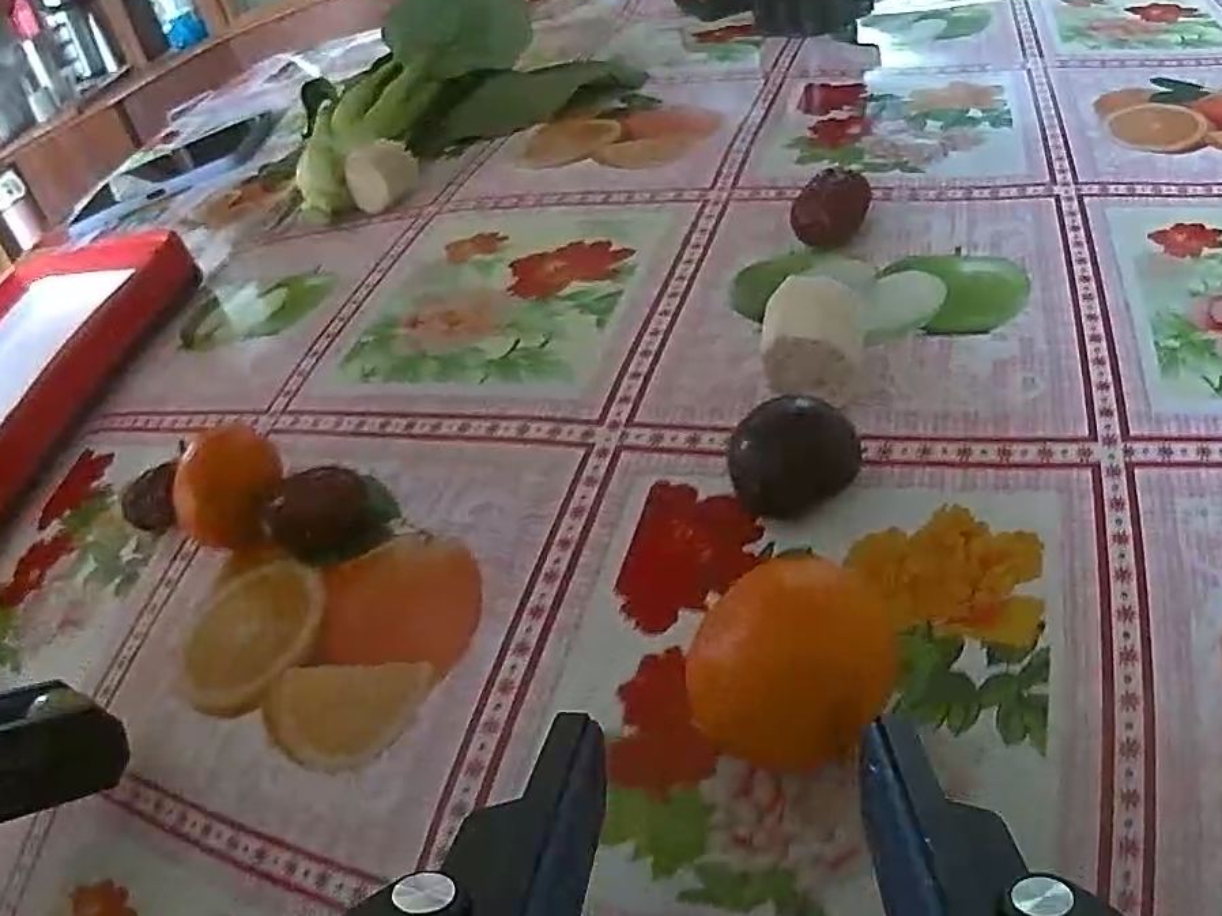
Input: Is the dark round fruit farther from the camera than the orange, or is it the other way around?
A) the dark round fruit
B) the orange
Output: A
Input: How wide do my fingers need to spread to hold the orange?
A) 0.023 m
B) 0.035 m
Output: B
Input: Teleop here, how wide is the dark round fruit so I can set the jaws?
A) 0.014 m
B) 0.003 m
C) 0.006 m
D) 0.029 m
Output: D
